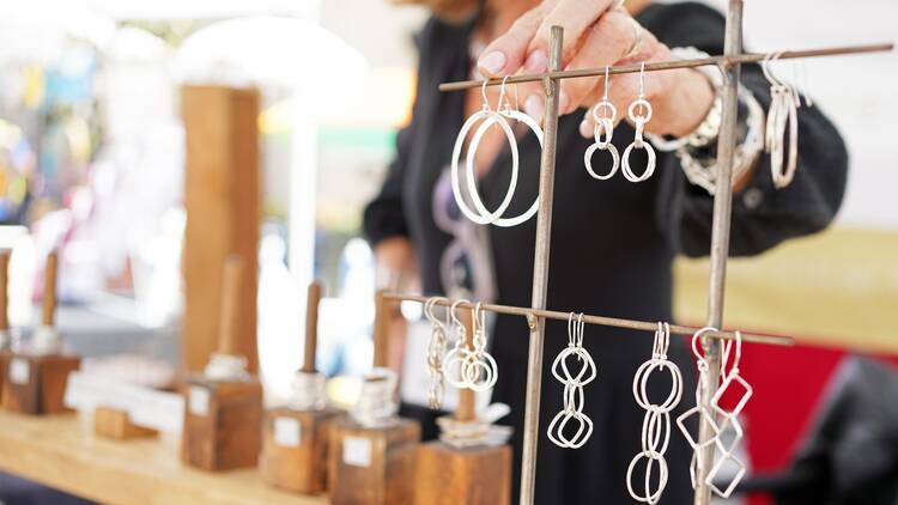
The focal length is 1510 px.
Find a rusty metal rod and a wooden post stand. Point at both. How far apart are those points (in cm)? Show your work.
Rusty metal rod: at (599, 321), depth ~ 70.0 cm
Wooden post stand: at (224, 400), depth ~ 102.1 cm
Offset across the image ~ 23.2 cm
Depth offset = 102.1 - 70.0 = 32.1 cm
Straight-line distance = sqrt(offset across the image**2 + depth offset**2) = sqrt(23.2**2 + 32.1**2) = 39.6 cm
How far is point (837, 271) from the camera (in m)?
2.159
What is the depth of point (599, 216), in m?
1.213
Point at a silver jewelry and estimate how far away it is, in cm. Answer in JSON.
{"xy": [729, 419], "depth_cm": 66.9}
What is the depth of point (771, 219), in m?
1.005
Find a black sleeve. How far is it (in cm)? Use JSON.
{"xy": [392, 188], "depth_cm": 160.4}
